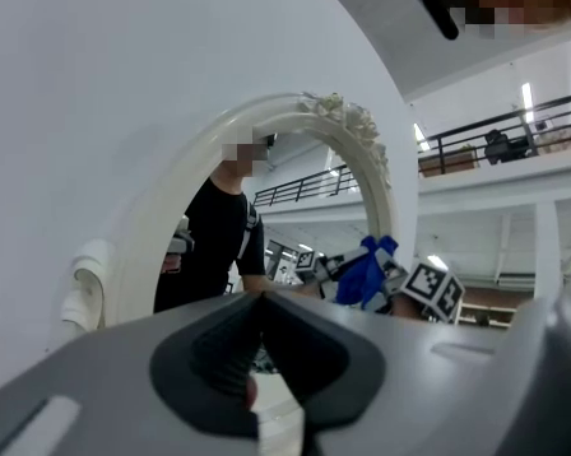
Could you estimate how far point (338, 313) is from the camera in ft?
0.283

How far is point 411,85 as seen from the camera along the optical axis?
9.890 ft

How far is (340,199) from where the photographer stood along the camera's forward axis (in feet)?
11.222

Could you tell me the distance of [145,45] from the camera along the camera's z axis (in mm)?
146

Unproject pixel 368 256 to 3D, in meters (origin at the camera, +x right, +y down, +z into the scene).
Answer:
(0.195, 0.070, 0.446)

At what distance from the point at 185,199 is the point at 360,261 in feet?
1.327

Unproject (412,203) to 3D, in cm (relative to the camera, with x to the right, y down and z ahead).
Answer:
(47.4, -7.8, 66.3)

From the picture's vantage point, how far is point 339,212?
11.616 ft

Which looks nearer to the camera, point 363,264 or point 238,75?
point 238,75

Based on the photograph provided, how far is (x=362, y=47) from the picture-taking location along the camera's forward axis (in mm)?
533

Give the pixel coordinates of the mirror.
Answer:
(275, 213)

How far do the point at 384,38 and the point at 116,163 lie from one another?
476.3 cm

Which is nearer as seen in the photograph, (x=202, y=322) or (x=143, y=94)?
(x=202, y=322)

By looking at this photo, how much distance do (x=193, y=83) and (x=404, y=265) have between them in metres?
0.727

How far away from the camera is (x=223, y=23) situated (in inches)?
8.08

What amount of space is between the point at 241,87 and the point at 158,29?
16.3 cm

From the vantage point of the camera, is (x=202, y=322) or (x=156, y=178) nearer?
(x=202, y=322)

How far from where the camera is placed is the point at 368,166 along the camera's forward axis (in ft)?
1.348
